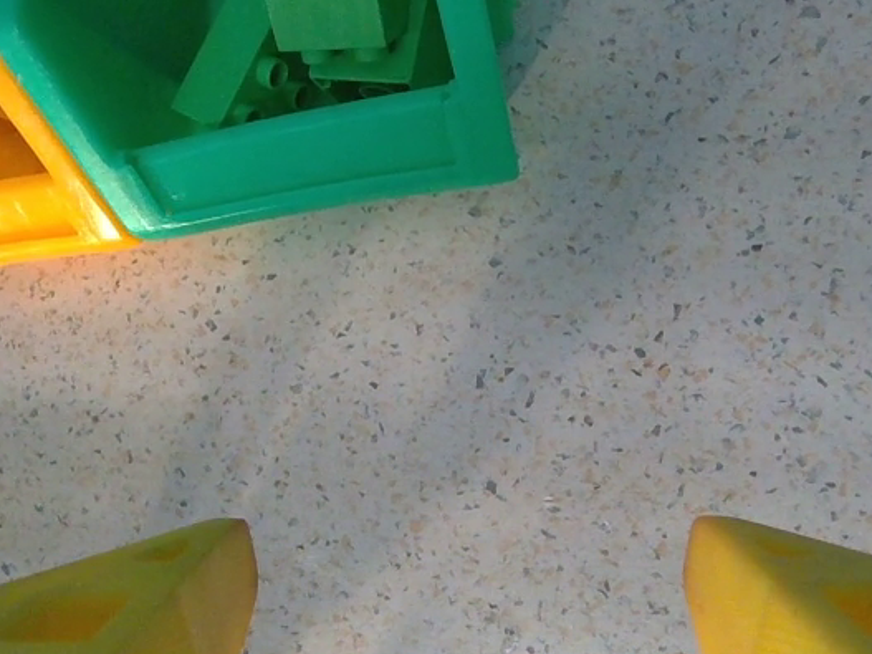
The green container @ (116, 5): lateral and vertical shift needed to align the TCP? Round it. 10 cm left, then 7 cm up
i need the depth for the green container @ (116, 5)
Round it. roughly 19 cm
